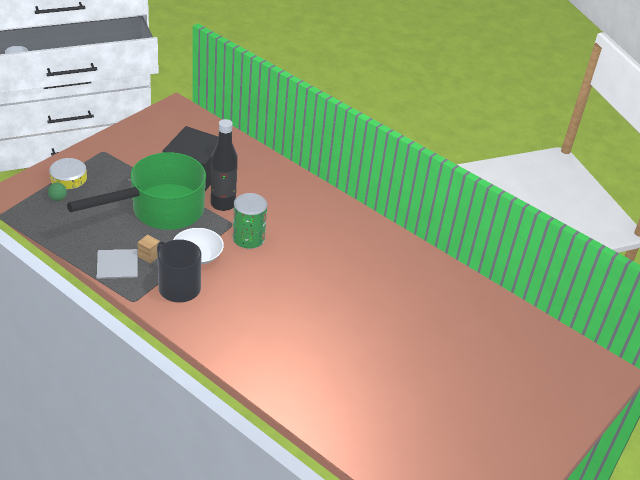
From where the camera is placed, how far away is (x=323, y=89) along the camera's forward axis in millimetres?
3876

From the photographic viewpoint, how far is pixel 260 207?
2.16 m

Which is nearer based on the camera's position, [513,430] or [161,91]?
[513,430]

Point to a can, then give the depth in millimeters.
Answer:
(249, 220), 2160 millimeters

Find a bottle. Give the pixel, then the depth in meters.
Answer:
[224,169], 2.231 meters

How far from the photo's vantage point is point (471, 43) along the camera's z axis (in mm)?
4250

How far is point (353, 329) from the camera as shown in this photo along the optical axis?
206.6 cm

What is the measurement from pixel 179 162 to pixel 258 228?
0.930 feet

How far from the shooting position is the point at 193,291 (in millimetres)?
2073

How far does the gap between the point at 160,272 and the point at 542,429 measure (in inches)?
32.87

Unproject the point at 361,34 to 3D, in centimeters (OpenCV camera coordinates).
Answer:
(17.9, -88.6, 422.3)

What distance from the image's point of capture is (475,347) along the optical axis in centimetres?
205.8

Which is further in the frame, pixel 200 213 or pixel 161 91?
pixel 161 91

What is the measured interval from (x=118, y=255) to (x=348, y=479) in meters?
0.74

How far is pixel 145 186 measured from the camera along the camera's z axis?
2329mm

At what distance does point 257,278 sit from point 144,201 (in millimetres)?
313

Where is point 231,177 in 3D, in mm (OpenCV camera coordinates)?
(-204, -144, 2254)

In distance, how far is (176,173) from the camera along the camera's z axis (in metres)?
2.34

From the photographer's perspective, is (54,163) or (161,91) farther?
(161,91)
